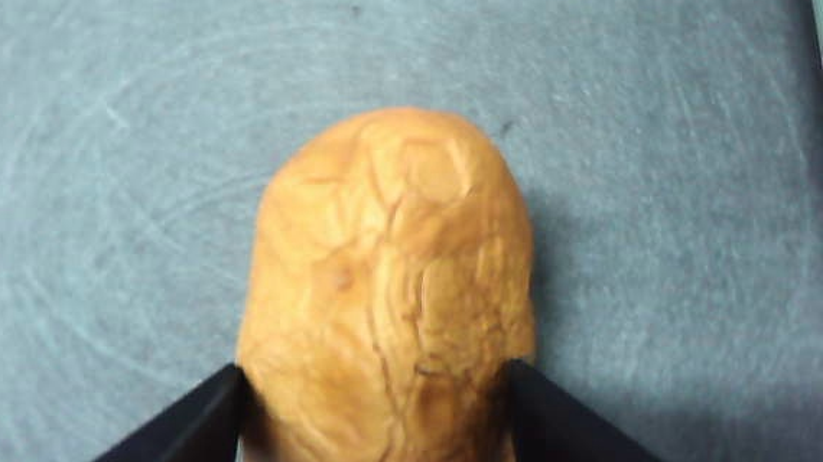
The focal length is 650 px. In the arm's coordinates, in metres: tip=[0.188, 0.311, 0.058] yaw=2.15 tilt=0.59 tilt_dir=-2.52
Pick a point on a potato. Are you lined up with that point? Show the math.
Potato: at (387, 309)
Going straight down, the gripper lands at: (377, 385)
Offset right in the image ≈ 0.002 m
Offset up in the image ≈ 0.012 m
Image right, in the arm's axes = (cos(yaw), sin(yaw)) = (cos(2.15), sin(2.15)) = (-0.547, 0.837)
Image up, in the arm's axes = (-sin(yaw), cos(yaw)) = (-0.837, -0.547)
Move = offset right · image right + offset up · image up = 0.002 · (-0.547, 0.837) + 0.012 · (-0.837, -0.547) = (-0.011, -0.005) m
New position = tip + move = (0.188, 0.311) + (-0.011, -0.005) = (0.177, 0.306) m
Length of the move = √((-0.011)² + (-0.005)²) = 0.012 m
Lined up (within 0.02 m)? 0.012 < 0.02, so yes
